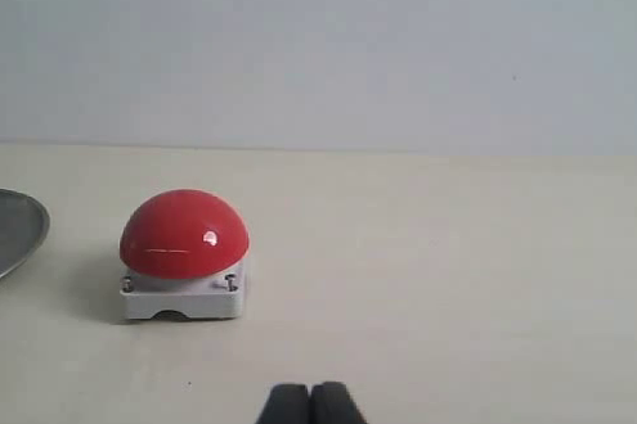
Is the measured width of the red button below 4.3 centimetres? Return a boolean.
False
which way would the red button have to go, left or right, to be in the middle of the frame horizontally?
Right
